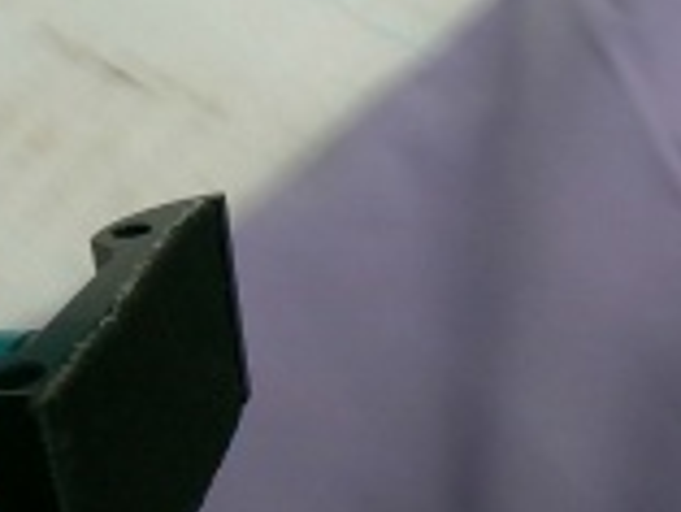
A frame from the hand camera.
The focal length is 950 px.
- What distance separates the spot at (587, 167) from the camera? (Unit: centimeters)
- The camera is 17.7cm from the spot at (587, 167).
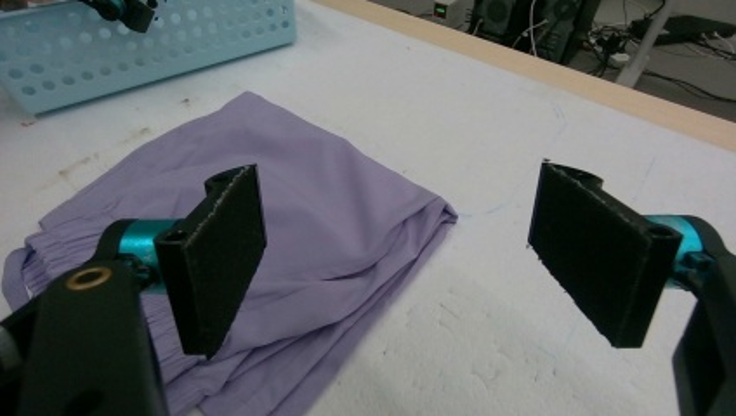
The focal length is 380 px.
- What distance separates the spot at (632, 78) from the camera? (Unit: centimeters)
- The camera is 144.5cm from the spot at (632, 78).
